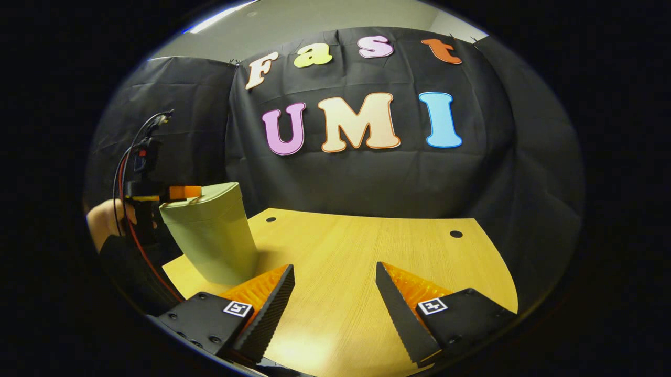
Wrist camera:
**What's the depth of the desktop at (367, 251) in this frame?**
Depth: 21.3 inches.

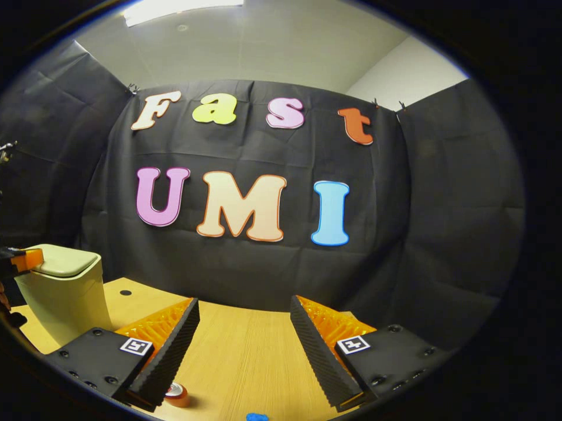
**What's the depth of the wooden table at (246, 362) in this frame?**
Depth: 14.0 inches.

